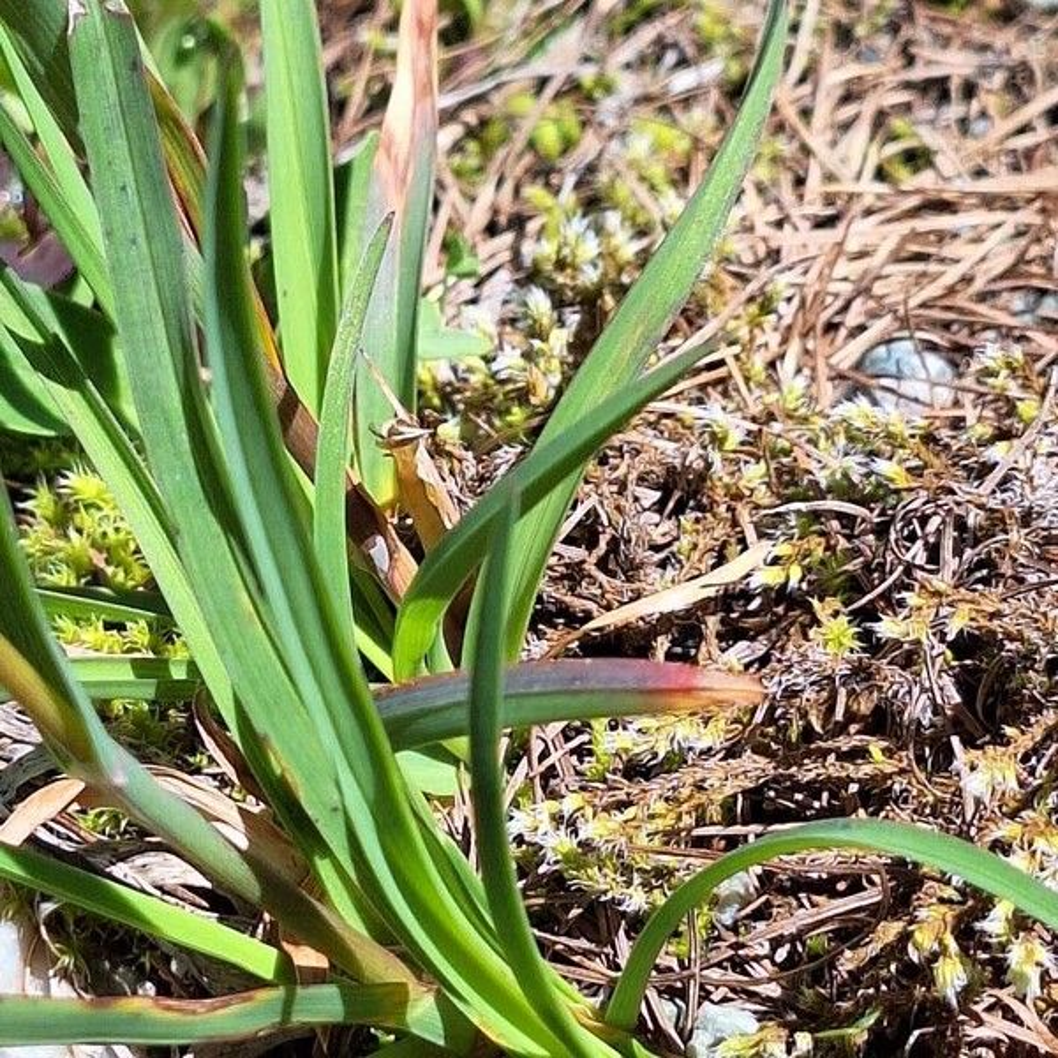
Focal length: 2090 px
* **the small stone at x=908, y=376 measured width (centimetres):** 1.1
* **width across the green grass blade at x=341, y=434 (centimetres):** 0.4
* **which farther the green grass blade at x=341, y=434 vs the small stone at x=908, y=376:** small stone
